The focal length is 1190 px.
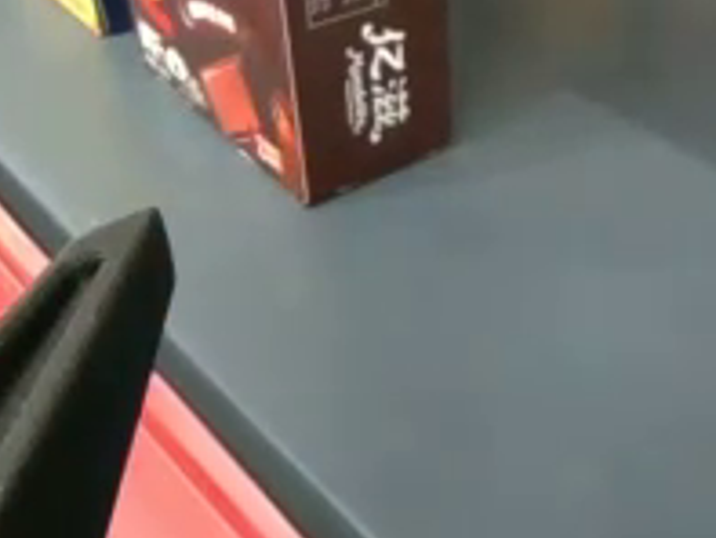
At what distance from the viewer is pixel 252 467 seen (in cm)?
24.9

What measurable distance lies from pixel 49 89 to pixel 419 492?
7.22 inches

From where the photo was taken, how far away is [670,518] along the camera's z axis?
0.219 m

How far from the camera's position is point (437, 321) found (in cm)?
26.6

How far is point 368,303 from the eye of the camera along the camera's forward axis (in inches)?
10.72

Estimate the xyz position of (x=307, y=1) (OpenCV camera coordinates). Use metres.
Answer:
(-0.010, -0.060, 0.272)

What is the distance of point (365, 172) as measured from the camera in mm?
306

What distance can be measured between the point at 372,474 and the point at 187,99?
15.0 cm

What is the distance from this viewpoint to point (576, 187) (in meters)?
0.299

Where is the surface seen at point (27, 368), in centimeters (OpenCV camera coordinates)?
(-2.7, 0.9, 10.5)

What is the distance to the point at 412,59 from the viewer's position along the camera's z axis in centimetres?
29.6

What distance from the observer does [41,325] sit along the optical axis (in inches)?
4.29

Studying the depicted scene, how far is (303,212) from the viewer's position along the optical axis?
301 mm

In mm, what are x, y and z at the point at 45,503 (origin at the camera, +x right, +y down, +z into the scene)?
(-24, 18, 96)
